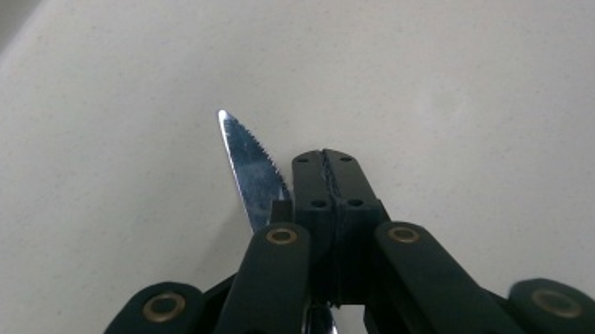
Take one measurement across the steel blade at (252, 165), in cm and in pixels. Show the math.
Real size ≈ 1.2 cm
Opposite edges: (233, 172), (270, 159)
Apparent size = √((270 - 233)² + (172 - 159)²) = 39 px
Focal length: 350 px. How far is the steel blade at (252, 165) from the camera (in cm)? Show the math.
Depth = focal length · real size / apparent size = 350 · 1.2 / 39 = 10.8 cm
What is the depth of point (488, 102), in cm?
12.2
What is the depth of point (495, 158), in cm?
12.0
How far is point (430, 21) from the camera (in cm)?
12.3
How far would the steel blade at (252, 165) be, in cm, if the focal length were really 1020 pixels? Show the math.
Depth = focal length · real size / apparent size = 1020 · 1.2 / 39 = 31.4 cm
